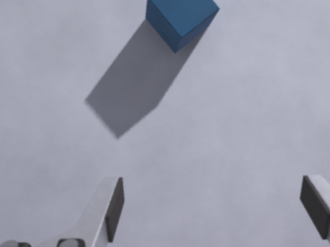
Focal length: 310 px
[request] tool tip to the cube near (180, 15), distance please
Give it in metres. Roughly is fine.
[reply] 0.15 m
